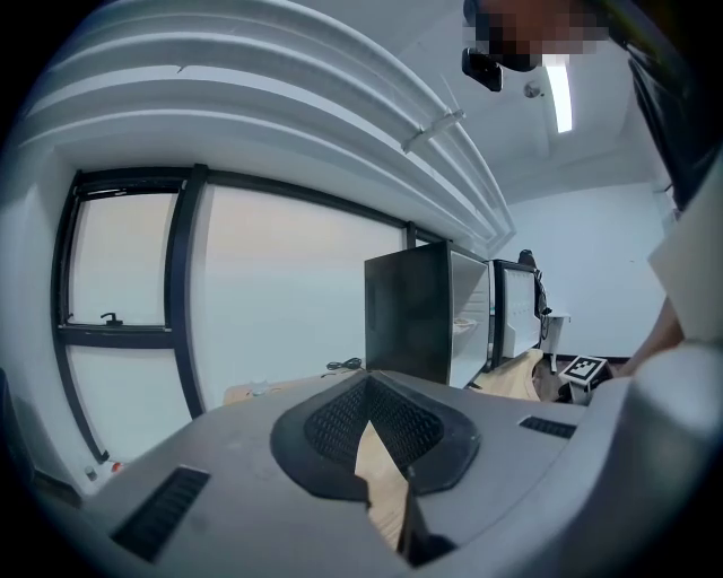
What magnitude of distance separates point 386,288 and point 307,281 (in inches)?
24.02

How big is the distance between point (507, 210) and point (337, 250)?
199.3 cm

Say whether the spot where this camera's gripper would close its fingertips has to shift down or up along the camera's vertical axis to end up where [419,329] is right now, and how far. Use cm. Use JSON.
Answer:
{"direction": "down", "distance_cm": 6.0}

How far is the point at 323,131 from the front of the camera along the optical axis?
28.96 inches

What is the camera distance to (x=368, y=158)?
0.97 meters

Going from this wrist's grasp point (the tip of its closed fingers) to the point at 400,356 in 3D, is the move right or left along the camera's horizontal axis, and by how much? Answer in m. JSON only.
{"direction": "right", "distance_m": 0.106}

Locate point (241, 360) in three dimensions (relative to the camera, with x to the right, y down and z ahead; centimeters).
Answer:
(-65.0, 38.7, 75.5)

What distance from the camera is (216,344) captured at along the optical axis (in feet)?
2.27

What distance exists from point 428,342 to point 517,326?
601mm

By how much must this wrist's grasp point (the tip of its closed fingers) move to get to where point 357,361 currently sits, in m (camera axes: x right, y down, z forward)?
(-0.037, 0.299, 0.667)

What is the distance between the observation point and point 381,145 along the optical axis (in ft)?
2.89

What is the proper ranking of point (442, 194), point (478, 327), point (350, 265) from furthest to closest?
point (442, 194) > point (350, 265) > point (478, 327)

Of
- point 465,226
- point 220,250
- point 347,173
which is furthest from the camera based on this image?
point 465,226

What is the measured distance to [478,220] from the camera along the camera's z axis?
1.87 meters

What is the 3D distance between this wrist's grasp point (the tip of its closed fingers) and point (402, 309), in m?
0.41

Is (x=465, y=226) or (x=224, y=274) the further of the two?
(x=465, y=226)

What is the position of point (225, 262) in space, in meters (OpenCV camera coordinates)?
(-0.721, -0.134, 0.745)

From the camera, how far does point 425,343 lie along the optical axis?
436 mm

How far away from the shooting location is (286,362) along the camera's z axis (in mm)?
894

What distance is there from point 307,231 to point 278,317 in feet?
1.81

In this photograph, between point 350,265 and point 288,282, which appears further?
point 350,265

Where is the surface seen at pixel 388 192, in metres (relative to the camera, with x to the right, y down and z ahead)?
(0.168, -0.661, 1.083)

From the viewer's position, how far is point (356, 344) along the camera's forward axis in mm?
1177

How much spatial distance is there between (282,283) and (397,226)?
1.10 meters

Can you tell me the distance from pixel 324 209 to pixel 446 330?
1.06 m

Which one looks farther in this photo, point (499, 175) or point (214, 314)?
point (499, 175)

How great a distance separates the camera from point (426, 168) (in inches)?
44.01
